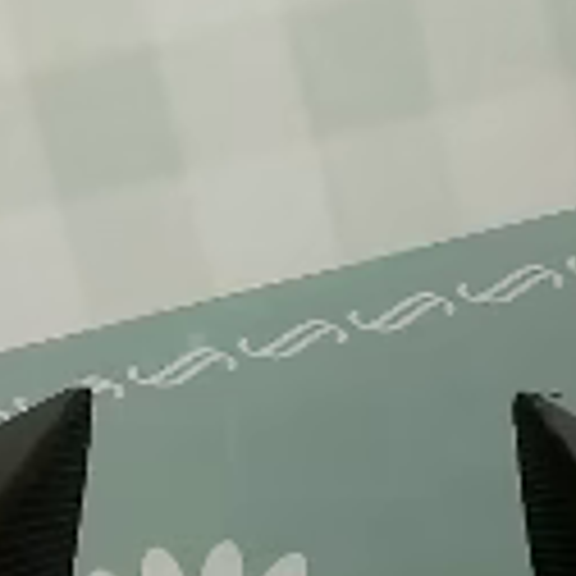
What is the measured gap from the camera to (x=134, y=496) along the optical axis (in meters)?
0.341

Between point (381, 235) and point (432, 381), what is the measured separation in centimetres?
4.9

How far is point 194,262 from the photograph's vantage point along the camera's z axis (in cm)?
33.2

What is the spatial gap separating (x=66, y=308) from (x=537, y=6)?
168 mm

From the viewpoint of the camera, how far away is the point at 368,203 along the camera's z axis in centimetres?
33.3

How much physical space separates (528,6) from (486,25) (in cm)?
1.4

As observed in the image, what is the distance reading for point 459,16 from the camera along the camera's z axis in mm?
325

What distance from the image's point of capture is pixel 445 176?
1.091ft

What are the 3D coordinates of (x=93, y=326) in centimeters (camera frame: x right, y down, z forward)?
(-5.8, 1.2, 33.3)

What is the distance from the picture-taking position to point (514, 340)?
1.120 ft

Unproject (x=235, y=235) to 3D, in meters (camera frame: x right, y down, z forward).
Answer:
(-0.016, -0.016, 0.332)

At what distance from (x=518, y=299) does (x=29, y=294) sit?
149 millimetres

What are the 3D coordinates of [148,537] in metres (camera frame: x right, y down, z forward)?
(-0.043, 0.077, 0.343)

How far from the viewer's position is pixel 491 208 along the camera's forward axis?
33.5cm

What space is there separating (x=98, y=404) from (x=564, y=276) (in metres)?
0.149

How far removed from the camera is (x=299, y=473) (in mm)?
343

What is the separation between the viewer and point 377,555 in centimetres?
34.8

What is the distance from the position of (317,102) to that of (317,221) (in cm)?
3.6
